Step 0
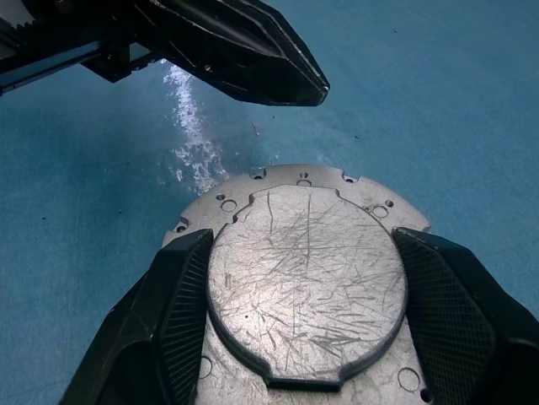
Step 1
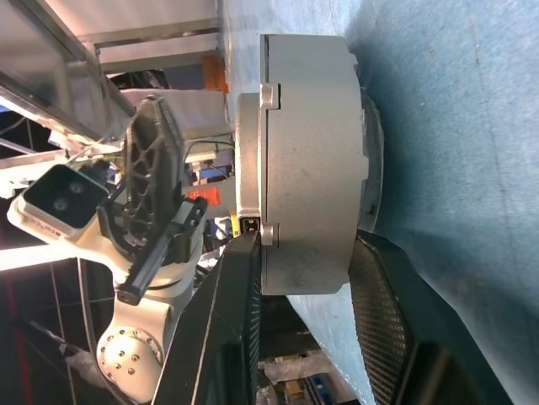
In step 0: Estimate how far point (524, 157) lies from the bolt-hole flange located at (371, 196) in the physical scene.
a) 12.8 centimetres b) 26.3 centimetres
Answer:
a)
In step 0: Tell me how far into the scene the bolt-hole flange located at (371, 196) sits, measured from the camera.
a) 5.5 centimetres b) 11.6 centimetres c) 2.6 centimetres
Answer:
b)
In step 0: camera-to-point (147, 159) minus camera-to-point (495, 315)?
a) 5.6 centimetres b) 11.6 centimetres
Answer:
b)
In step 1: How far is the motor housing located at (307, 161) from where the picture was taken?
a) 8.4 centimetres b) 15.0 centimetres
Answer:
a)
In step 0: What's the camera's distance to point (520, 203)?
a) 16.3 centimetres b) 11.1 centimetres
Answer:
a)
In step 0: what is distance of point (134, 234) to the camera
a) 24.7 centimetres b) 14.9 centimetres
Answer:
b)
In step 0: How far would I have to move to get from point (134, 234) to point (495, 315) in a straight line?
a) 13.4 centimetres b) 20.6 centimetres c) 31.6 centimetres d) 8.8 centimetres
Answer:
a)
